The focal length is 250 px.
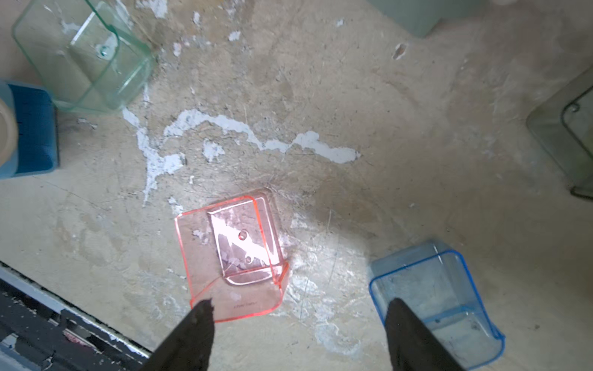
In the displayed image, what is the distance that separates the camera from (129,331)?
20.2cm

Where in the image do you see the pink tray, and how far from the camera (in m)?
(235, 249), 0.177 m

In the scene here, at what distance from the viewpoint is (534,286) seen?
15.3 centimetres

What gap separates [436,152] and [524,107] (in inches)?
1.98

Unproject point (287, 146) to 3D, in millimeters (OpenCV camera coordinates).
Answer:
(-6, -24, 161)

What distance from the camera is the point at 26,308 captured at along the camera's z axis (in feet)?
0.699

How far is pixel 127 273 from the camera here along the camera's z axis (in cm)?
19.4

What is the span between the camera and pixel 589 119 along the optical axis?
133 mm

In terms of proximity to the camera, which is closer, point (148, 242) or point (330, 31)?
point (330, 31)

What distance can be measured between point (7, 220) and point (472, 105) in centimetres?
34.2

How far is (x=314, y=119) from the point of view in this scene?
6.11 inches

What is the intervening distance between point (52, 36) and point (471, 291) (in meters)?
0.303

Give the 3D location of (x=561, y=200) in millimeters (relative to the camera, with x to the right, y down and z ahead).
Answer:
(150, 8, 143)

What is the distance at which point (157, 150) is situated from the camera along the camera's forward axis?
6.87 inches

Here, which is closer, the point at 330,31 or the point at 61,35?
the point at 330,31

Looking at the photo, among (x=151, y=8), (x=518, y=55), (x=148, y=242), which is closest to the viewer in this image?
(x=518, y=55)

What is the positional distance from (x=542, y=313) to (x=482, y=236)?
0.183 ft

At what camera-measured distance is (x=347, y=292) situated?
0.170 meters
